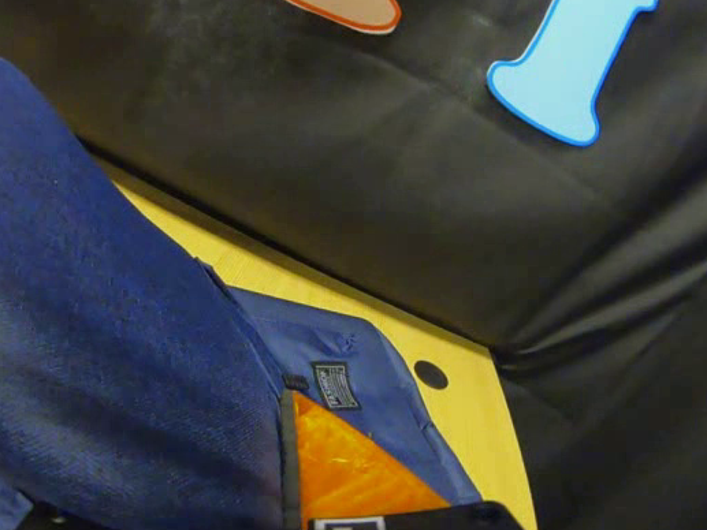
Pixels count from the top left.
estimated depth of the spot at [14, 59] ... 39.1 cm
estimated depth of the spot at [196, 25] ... 38.5 cm
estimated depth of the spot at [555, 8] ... 37.1 cm
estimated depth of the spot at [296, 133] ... 46.9 cm
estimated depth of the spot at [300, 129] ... 46.6 cm
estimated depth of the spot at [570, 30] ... 38.6 cm
